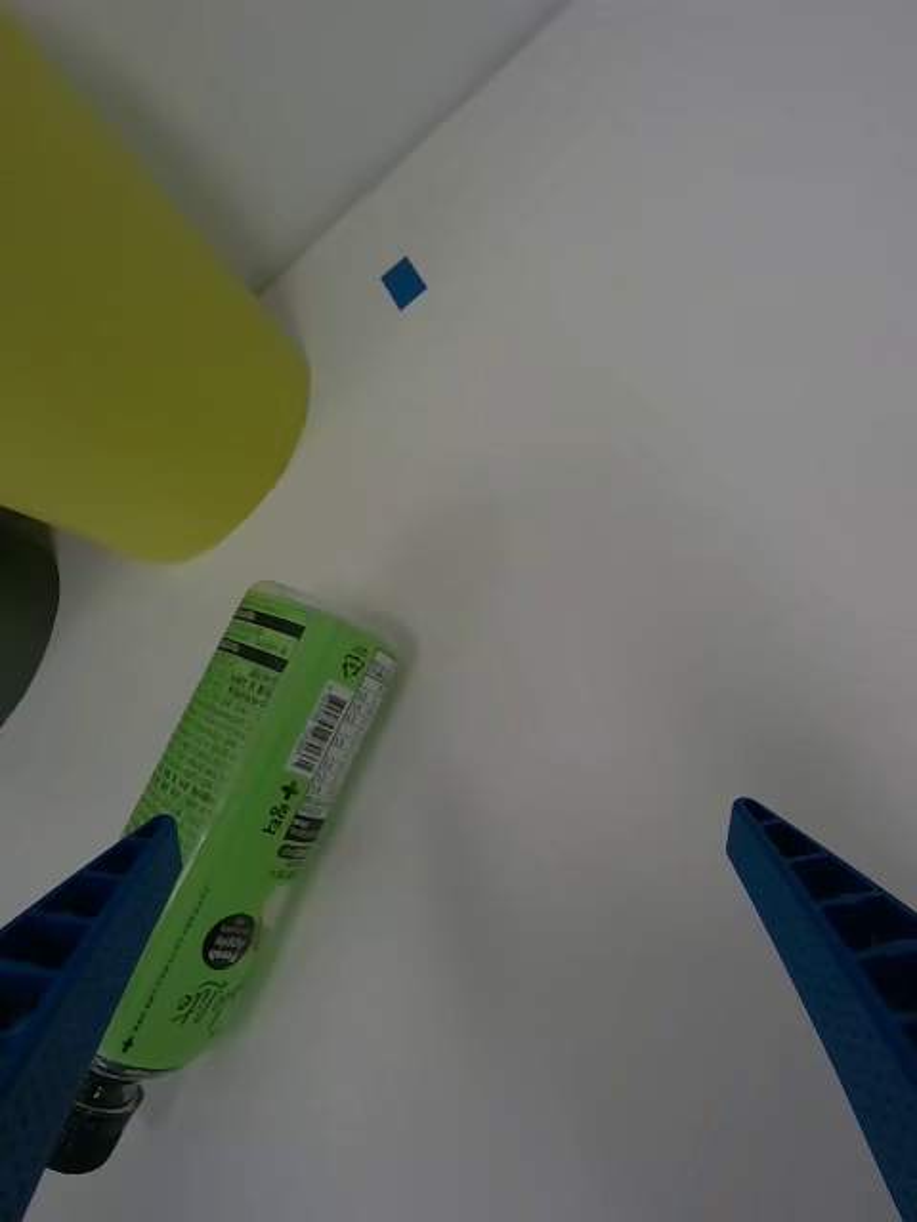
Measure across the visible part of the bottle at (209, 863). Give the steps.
True span ≈ 20.7 cm
Edge pixels: (61, 1171), (331, 612)
Apparent span = √((331 − 61)² + (1171 − 612)²) = 621 px
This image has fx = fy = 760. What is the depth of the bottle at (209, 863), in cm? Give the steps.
Distance = focal length × true span ÷ apparent span = 760 × 20.7 ÷ 621 = 25.3 cm
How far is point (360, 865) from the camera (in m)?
0.28
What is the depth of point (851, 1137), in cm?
17.7
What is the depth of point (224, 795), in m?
0.25
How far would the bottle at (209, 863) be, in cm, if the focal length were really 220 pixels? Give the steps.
Distance = focal length × true span ÷ apparent span = 220 × 20.7 ÷ 621 = 7.3 cm
